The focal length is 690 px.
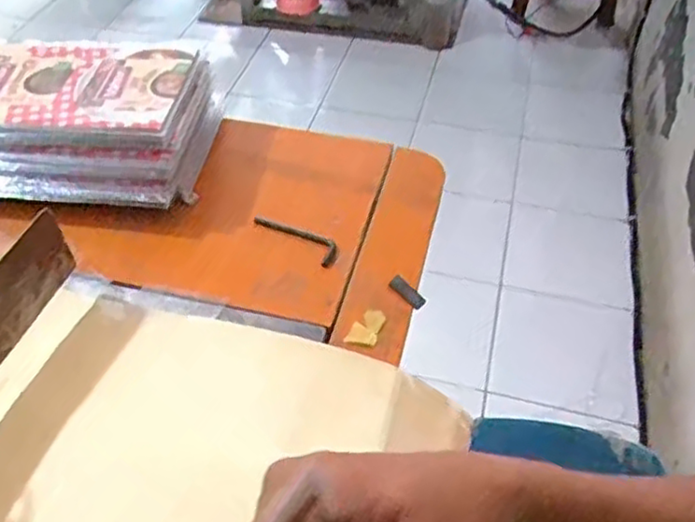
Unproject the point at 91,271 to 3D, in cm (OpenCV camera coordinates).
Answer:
(-19.6, 0.8, 51.9)

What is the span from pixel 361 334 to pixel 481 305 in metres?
1.197

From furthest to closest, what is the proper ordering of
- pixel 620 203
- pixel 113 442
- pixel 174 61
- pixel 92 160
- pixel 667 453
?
pixel 620 203 > pixel 667 453 > pixel 174 61 > pixel 92 160 > pixel 113 442

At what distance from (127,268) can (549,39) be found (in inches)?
90.27

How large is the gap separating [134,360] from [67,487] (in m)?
0.093

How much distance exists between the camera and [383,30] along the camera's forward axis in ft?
8.656

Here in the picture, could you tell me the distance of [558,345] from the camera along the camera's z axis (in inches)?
62.82

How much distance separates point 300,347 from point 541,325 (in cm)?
123.3

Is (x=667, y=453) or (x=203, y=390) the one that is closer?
(x=203, y=390)

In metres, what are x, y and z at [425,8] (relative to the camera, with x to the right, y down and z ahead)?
(0.283, -0.919, 2.557)

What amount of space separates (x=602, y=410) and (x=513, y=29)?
1.652 meters

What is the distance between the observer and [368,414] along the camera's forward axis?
17.74 inches

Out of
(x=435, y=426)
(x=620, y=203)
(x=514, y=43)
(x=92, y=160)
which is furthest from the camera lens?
(x=514, y=43)

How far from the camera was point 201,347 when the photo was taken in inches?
18.25

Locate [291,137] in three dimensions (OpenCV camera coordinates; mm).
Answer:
(-51, -112, 627)

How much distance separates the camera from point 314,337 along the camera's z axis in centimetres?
47.8

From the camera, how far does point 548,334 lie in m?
1.601

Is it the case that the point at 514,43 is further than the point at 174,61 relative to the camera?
Yes

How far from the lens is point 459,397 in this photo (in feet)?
4.832

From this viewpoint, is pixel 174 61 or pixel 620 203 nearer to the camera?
pixel 174 61

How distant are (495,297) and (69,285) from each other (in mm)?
1239

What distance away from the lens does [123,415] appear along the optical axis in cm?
42.4

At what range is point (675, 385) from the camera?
4.197ft
